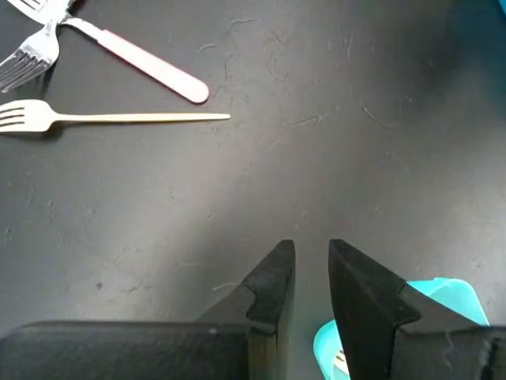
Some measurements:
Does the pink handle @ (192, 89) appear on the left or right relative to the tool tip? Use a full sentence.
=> Relative to the end effector, the pink handle @ (192, 89) falls on the left.
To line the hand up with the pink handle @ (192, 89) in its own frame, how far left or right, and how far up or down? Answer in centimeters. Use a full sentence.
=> To line the gripper up with the pink handle @ (192, 89) in its own frame, it should move 8.4 cm to the left and 4.0 cm up.
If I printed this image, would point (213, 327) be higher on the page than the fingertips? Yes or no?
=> No.
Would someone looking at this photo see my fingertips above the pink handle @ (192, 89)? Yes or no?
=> No.
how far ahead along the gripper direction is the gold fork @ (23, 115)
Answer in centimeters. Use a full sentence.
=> Projected onto the approach axis, the distance from the fingertips to the gold fork @ (23, 115) comes to 16.1 cm.
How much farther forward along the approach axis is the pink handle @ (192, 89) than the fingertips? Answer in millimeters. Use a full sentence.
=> The approach depth from the fingertips to the pink handle @ (192, 89) is about 207 mm.
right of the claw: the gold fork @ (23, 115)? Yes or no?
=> No
